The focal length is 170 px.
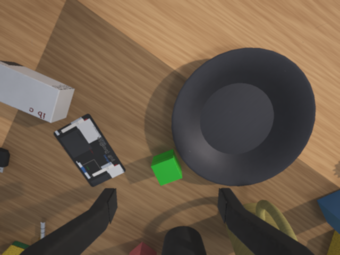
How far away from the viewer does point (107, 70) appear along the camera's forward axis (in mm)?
194

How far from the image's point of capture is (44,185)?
0.234 metres

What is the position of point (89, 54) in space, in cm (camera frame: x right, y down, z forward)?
(-8.8, -7.9, 19.0)

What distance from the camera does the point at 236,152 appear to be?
21.1 cm

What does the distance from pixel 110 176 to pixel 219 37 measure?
0.689 ft

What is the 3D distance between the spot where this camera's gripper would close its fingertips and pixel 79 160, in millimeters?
142

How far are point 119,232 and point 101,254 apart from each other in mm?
53

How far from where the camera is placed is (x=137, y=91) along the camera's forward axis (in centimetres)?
19.9

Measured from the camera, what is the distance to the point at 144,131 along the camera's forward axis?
0.692ft

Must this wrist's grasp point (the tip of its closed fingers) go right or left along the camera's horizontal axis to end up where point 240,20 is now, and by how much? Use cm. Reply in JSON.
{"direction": "right", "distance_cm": 7.4}

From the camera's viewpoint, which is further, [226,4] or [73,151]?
[73,151]

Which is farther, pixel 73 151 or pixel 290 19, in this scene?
pixel 73 151

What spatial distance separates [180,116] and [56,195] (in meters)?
0.203

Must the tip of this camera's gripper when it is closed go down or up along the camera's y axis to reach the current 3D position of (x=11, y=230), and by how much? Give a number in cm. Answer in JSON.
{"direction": "down", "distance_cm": 9.6}

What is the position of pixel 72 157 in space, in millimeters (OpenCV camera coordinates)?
(-124, 37, 221)

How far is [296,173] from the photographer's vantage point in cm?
22.1

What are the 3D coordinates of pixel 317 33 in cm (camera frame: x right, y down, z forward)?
(15.2, -9.7, 18.0)

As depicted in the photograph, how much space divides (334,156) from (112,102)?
0.278m

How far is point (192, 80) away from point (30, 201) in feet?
0.888

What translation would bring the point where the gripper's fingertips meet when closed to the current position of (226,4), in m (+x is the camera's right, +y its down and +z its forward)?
(0.058, -0.179, 0.038)

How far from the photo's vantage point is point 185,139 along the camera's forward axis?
19.6 centimetres

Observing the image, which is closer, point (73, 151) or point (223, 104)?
point (223, 104)

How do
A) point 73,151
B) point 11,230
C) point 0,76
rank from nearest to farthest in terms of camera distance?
point 0,76 → point 73,151 → point 11,230

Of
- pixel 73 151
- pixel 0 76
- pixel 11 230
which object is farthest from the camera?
pixel 11 230

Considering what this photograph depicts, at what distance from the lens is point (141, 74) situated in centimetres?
19.4

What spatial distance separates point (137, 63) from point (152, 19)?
0.047 m

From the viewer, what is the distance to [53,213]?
24.6 cm
